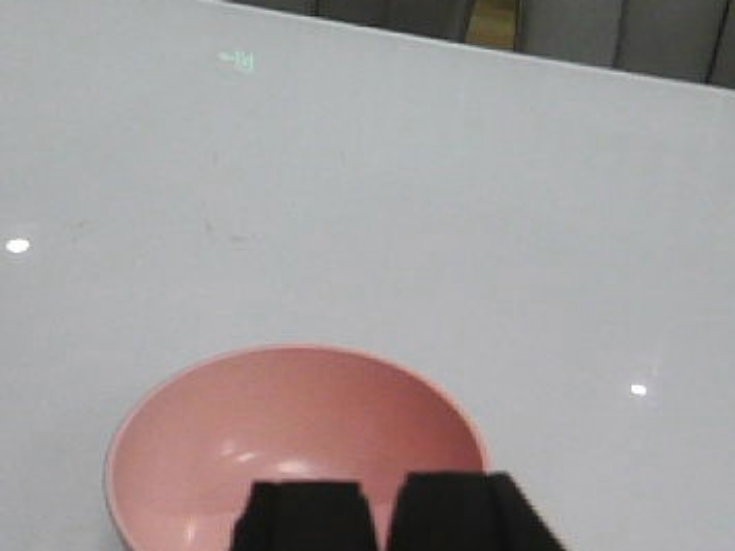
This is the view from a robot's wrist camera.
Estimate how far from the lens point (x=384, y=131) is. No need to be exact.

About 29 inches

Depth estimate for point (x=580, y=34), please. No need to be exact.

About 48 inches

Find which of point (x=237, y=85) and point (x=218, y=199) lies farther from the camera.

Point (x=237, y=85)

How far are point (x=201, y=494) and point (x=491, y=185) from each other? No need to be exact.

About 14 inches

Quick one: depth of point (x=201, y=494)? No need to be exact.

About 15 inches

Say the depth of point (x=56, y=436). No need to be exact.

About 17 inches

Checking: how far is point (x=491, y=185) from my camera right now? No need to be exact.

About 27 inches

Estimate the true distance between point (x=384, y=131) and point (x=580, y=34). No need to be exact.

About 22 inches

